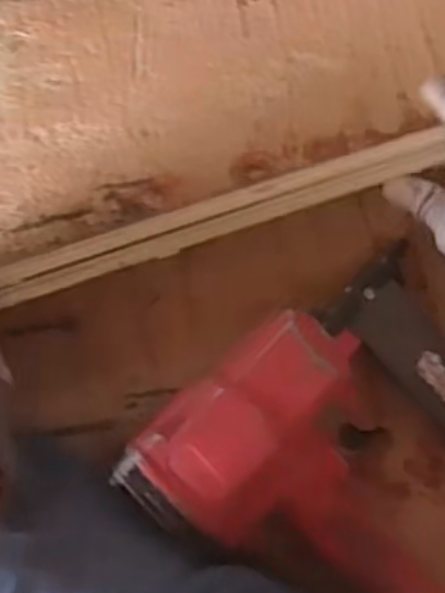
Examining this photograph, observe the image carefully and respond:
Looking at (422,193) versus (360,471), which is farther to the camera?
(360,471)

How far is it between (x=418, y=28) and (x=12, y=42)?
0.979ft

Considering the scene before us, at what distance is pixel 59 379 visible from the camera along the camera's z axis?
22.60 inches

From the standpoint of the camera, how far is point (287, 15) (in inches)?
22.45

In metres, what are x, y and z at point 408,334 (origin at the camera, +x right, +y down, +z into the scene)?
(0.125, 0.024, 0.559)

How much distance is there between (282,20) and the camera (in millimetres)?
570

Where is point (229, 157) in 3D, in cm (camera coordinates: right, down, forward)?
(0.5, -10.0, 57.3)

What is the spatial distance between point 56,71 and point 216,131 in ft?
0.404

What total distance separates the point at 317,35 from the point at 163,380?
10.61 inches

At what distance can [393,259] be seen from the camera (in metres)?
0.546

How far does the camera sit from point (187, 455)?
1.673 feet

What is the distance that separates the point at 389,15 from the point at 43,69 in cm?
25.7

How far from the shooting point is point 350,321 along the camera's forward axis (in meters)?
0.544

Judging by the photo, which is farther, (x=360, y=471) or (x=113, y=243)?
(x=360, y=471)

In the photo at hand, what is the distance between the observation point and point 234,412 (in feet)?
1.674

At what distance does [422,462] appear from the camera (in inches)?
23.73

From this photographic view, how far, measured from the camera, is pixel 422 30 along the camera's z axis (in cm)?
57.6

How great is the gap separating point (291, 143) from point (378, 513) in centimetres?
26.1

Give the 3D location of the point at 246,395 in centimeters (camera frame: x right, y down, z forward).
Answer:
(1.5, 5.7, 51.1)

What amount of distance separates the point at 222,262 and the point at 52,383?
0.141 metres
